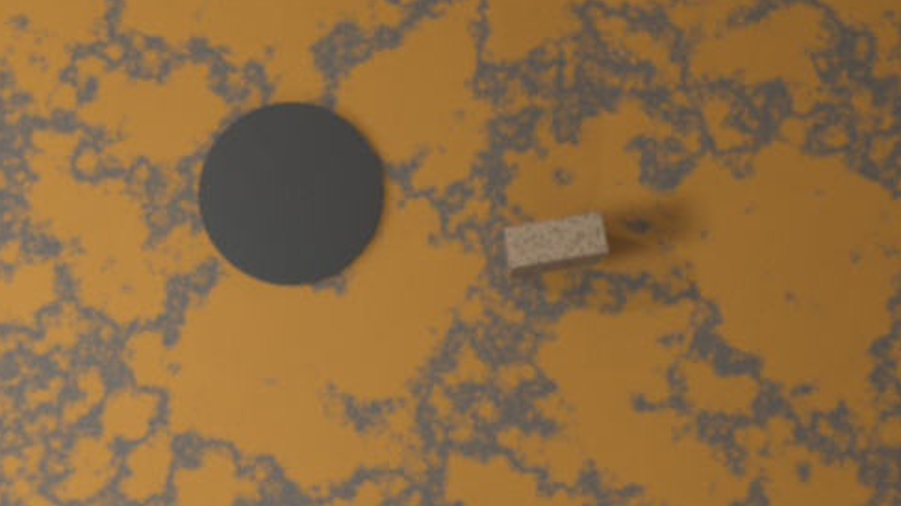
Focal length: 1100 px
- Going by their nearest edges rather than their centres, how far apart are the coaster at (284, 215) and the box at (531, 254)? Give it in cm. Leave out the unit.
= 7
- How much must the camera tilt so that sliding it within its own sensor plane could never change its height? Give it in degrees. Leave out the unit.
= 7
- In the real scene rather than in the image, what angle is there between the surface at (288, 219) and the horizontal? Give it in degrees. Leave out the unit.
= 0
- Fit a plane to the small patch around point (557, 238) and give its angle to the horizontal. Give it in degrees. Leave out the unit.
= 0
